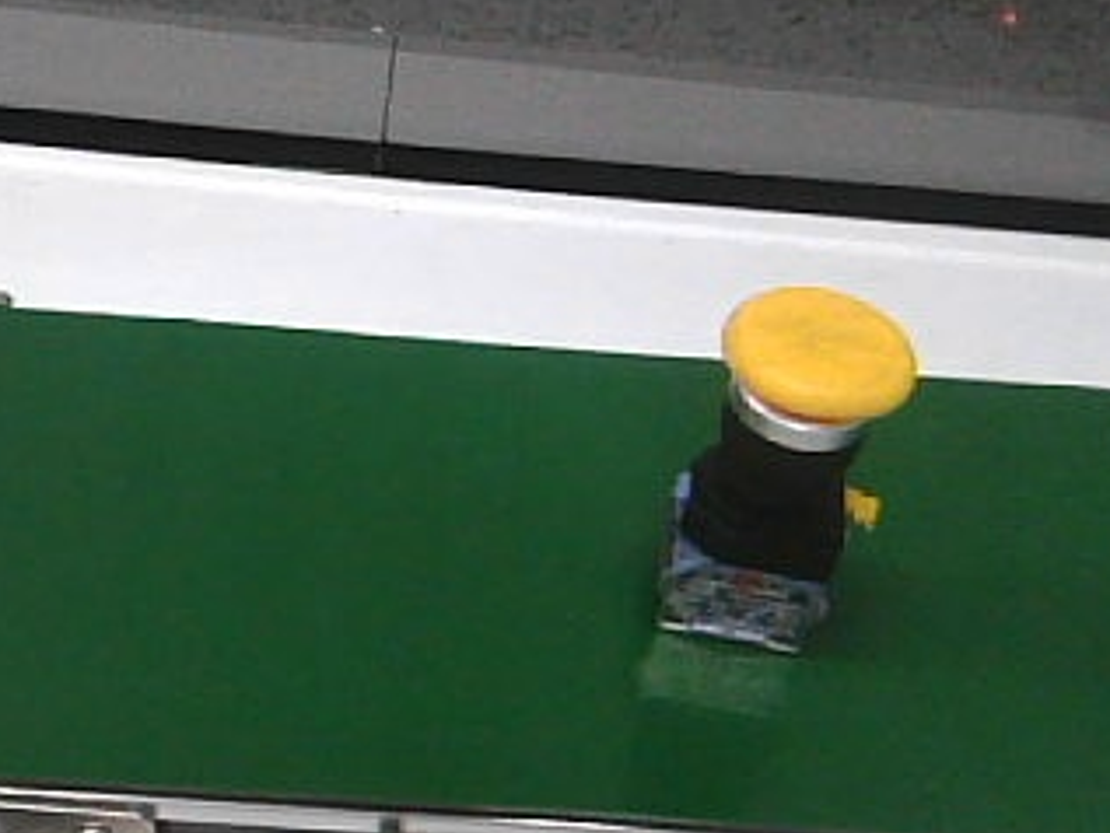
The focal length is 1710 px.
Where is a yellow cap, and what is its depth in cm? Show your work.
Pixel: (817, 355)
Endpoints: (726, 355), (912, 355)
Size in the image = 912 - 726 = 186 px
Actual size ~ 3.7 cm
Distance = focal length * actual size / size in the image = 1710 * 3.7 / 186 = 34.0 cm
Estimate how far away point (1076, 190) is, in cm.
61.9
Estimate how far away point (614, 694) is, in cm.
36.4
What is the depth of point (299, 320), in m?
0.555
